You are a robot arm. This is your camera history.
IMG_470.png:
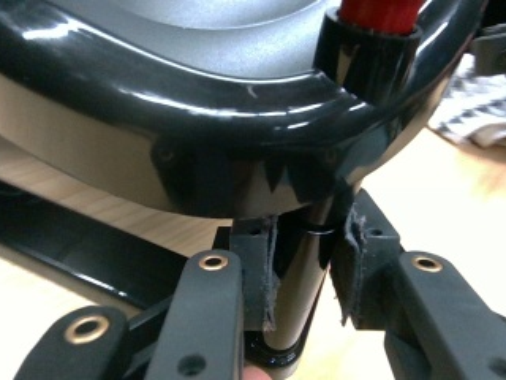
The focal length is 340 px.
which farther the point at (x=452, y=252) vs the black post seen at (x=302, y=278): the point at (x=452, y=252)
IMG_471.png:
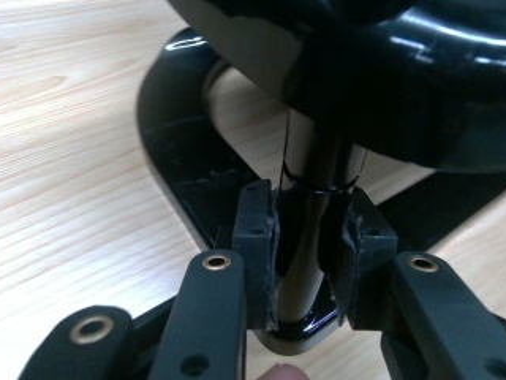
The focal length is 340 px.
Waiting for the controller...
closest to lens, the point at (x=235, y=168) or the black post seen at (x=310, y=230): the black post seen at (x=310, y=230)
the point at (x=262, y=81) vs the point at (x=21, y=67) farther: the point at (x=21, y=67)
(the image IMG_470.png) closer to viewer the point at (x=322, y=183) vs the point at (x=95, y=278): the point at (x=322, y=183)
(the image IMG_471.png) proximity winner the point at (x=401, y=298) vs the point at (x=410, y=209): the point at (x=401, y=298)
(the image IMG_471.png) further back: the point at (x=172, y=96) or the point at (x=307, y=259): the point at (x=172, y=96)
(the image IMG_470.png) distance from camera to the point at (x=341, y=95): 6.0cm
